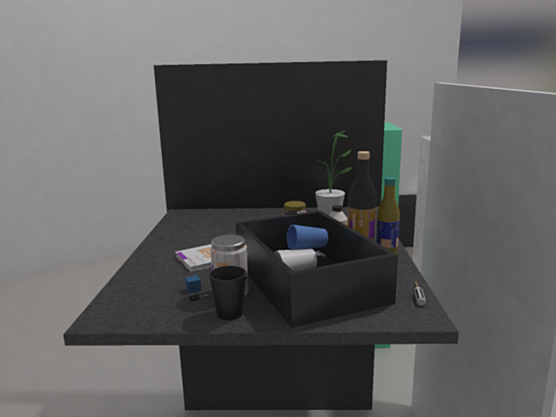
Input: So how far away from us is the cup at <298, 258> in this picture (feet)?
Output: 4 feet
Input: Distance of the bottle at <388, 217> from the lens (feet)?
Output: 4 feet
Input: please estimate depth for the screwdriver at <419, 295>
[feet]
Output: 4 feet
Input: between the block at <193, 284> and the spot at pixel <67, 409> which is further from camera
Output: the spot at pixel <67, 409>
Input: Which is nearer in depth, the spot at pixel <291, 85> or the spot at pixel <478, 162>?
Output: the spot at pixel <478, 162>
